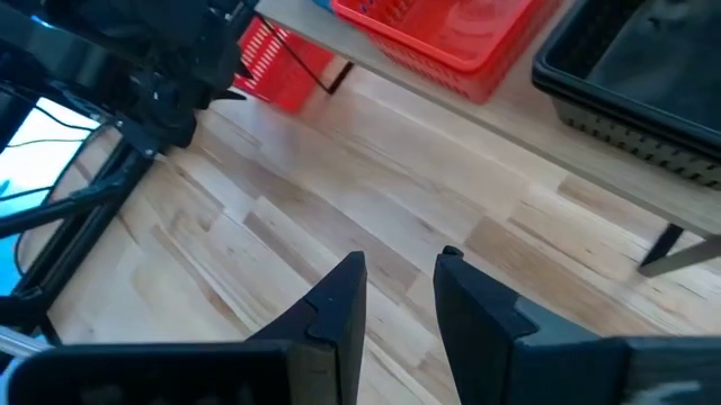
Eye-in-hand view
* **TCP-closest the black leg located at x=669, y=236 or the red basket located at x=459, y=39:** The red basket.
* **the black basket located at x=677, y=144 z-depth:** 6 inches.
* **the black basket located at x=677, y=144 sideways correction:** 5 inches right.
